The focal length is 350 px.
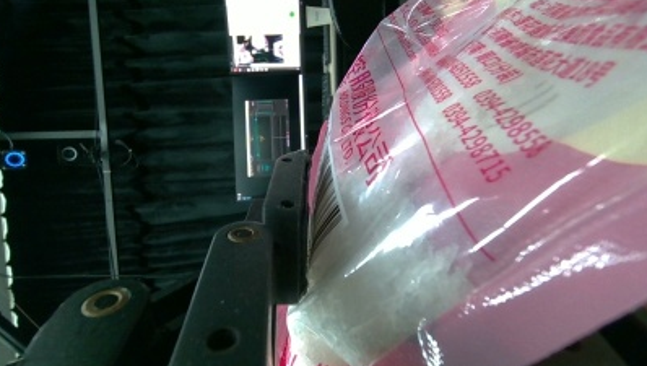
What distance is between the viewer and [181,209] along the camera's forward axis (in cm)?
195.7

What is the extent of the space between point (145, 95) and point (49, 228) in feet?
3.152

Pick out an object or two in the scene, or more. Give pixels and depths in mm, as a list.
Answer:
- bag (481, 189): 66 mm

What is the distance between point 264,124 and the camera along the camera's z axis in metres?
1.674

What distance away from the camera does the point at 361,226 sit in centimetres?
8.4

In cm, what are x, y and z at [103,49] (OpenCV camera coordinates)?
(-119.8, -72.5, 190.1)

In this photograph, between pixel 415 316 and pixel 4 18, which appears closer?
pixel 415 316

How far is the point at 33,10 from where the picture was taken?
73.97 inches

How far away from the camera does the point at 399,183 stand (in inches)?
3.20

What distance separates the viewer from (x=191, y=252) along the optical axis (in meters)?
1.976

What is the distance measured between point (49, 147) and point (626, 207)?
8.164 feet

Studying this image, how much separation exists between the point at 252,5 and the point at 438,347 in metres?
1.787

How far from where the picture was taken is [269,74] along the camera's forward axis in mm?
1655

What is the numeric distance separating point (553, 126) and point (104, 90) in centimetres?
228.4

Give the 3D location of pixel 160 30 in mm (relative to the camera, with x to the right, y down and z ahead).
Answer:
(-874, -817, 1873)

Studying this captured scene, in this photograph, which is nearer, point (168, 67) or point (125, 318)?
point (125, 318)

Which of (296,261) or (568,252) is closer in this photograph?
(568,252)

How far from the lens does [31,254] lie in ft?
6.655
